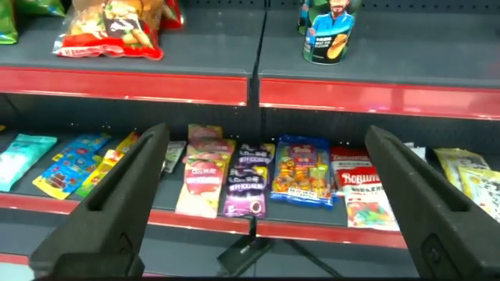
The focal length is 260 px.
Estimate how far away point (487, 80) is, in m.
0.34
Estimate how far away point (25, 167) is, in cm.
76.8
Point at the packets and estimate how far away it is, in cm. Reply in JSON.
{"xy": [242, 179], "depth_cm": 71.4}
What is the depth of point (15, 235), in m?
1.01
